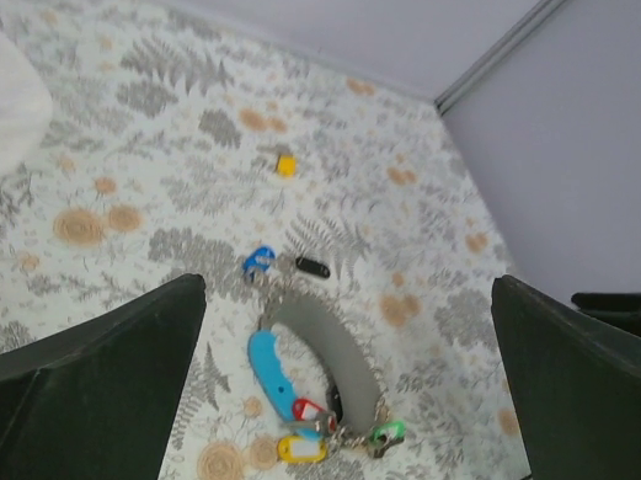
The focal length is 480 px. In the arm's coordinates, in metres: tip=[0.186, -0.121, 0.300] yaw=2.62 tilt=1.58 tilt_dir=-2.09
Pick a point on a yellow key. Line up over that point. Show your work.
Yellow key: pixel (295, 449)
Going straight down, the gripper lands at: (101, 471)
Gap right in the image ≈ 0.152 m
Gap up in the image ≈ 0.039 m
Image right, in the arm's axes = (cos(yaw), sin(yaw)) = (cos(2.62), sin(2.62)) = (-0.867, 0.498)
Image up, in the arm's axes = (-sin(yaw), cos(yaw)) = (-0.498, -0.867)
Move = gap right × image right + gap up × image up = 0.152 × (-0.867, 0.498) + 0.039 × (-0.498, -0.867) = (-0.151, 0.042) m
Target = tip + move = (0.186, -0.121) + (-0.151, 0.042) = (0.035, -0.079) m
Length of the move = √((-0.151)² + 0.042²) = 0.157 m
Lined up before the move (within 0.02 m)? 0.157 ≥ 0.02, so no
